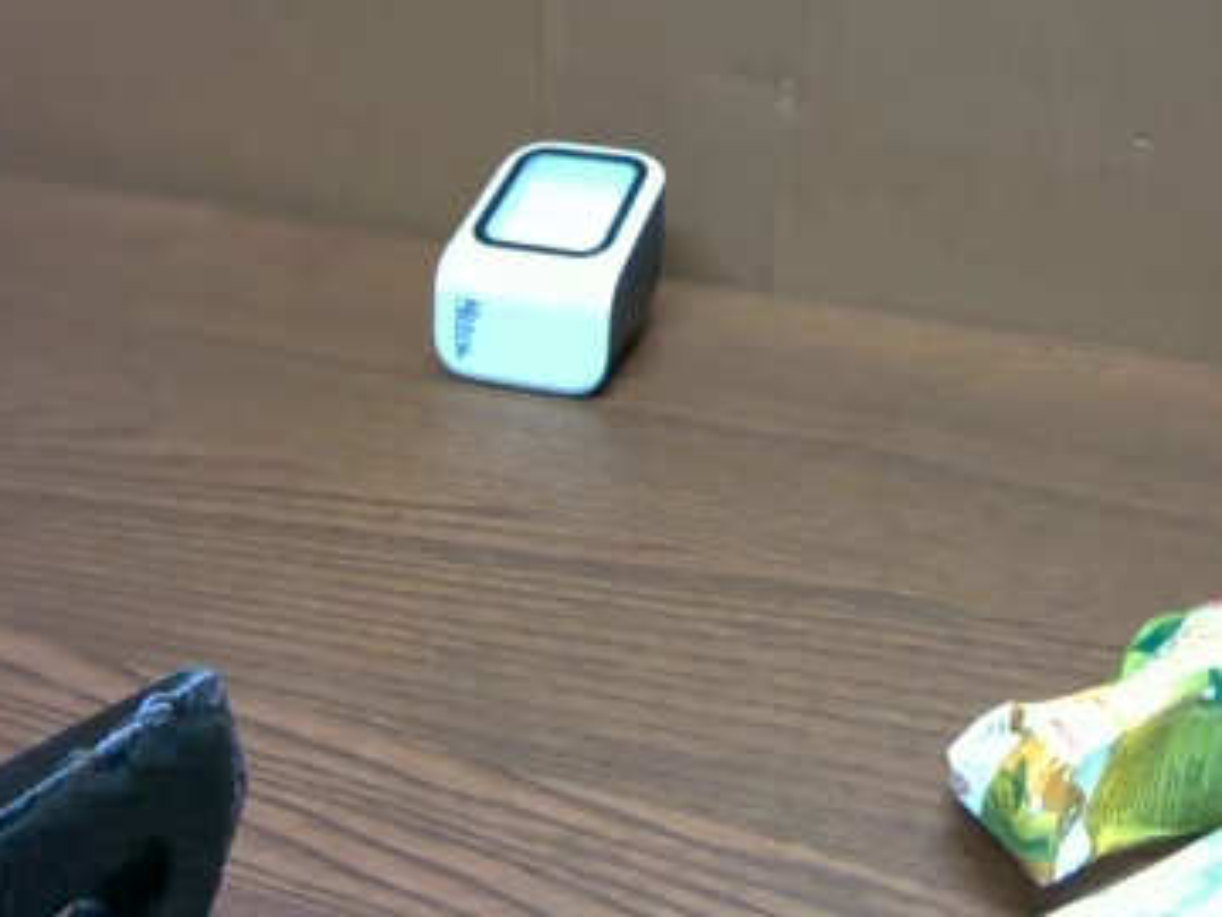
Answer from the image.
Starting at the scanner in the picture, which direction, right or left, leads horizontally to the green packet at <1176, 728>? Right
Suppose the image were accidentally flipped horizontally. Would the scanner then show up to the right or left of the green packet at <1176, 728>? Right
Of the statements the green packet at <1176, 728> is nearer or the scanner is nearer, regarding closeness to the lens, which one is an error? The scanner is nearer
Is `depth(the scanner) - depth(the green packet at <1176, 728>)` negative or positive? Positive
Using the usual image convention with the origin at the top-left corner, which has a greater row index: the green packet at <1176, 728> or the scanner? The green packet
